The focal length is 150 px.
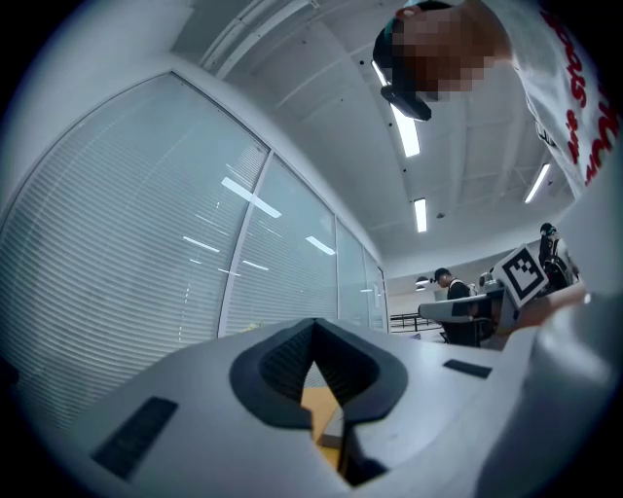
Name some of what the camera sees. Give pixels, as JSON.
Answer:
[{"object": "person", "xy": [451, 286]}]

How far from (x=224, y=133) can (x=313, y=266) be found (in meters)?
1.17

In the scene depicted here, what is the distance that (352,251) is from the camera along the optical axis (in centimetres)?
203.0

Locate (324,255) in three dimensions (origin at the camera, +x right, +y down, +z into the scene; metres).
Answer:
(0.114, 0.065, 1.365)

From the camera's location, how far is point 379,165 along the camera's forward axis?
90.37 inches

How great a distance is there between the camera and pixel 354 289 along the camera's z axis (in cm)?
176.8

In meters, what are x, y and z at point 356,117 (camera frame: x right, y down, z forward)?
(0.626, -1.863, 1.620)

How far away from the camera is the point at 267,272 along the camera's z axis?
2.648 feet

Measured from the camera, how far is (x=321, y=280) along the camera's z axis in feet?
4.04

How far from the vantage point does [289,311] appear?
0.86 metres

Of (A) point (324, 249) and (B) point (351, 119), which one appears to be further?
(B) point (351, 119)

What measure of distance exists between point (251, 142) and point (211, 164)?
44.5cm

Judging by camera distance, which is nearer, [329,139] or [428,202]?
[329,139]

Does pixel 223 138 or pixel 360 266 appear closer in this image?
pixel 223 138

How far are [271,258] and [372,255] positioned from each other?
2.53 m

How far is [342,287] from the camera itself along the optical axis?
4.905 feet

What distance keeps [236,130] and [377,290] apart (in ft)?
10.11

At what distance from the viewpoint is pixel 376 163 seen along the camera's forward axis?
226.4cm
